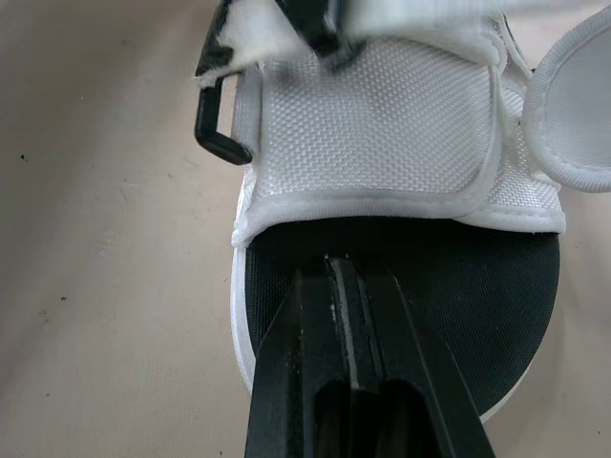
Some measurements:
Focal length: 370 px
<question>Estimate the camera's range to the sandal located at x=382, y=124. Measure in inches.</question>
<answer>About 3.5 in.</answer>
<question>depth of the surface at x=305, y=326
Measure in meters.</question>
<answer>About 0.062 m.</answer>
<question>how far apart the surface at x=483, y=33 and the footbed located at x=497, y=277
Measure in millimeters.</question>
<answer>About 68 mm.</answer>
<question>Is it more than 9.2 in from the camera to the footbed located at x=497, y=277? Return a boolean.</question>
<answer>False</answer>
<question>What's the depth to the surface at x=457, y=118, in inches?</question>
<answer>About 4.0 in.</answer>
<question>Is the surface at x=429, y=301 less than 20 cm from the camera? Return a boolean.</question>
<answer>True</answer>
